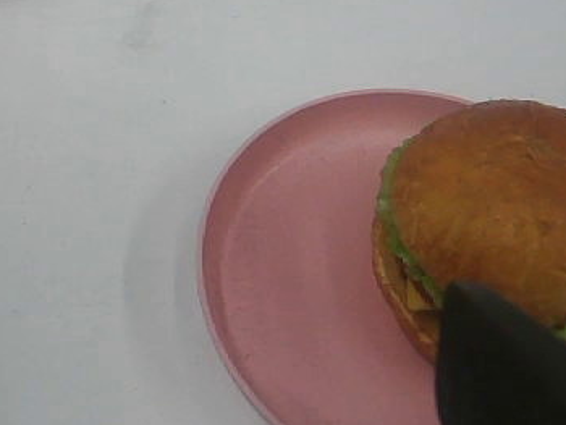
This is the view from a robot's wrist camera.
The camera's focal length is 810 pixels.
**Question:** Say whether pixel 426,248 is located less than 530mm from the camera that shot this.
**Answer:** Yes

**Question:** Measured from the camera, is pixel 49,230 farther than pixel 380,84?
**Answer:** No

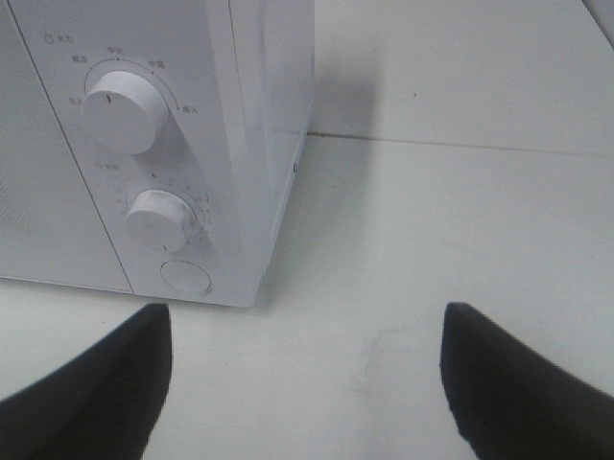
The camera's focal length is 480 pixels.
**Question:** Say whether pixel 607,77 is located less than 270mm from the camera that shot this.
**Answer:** No

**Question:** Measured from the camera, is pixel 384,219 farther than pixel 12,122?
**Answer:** Yes

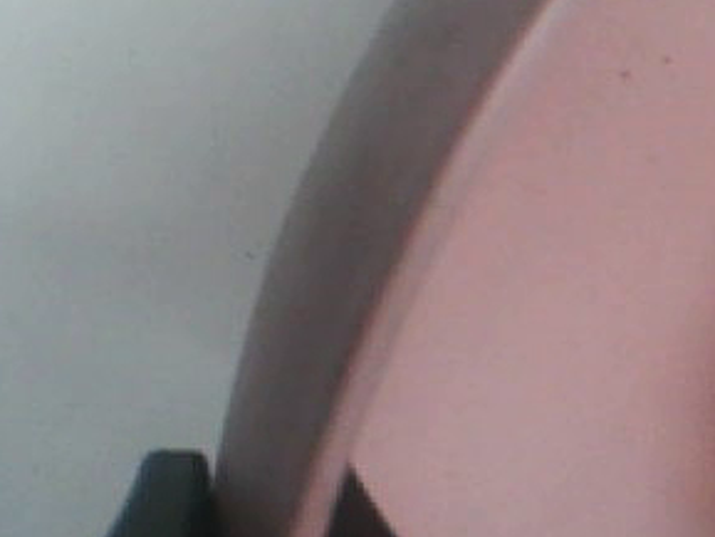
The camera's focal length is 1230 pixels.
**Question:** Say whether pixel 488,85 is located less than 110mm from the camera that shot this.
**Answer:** Yes

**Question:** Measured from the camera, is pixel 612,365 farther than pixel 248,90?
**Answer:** No

